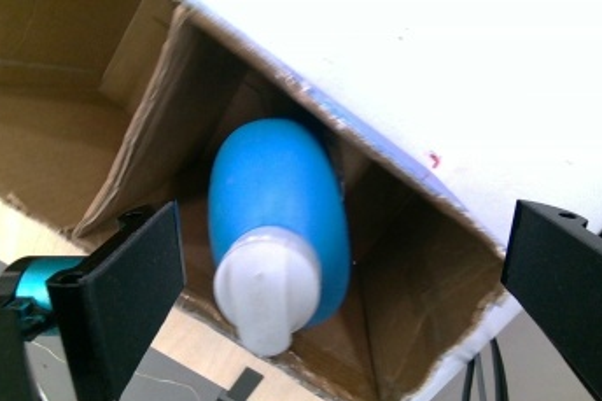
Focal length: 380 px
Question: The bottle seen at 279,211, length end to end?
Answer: around 84 millimeters

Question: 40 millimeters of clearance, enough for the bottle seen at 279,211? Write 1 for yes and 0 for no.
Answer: 0

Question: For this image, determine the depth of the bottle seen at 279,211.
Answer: around 132 millimeters

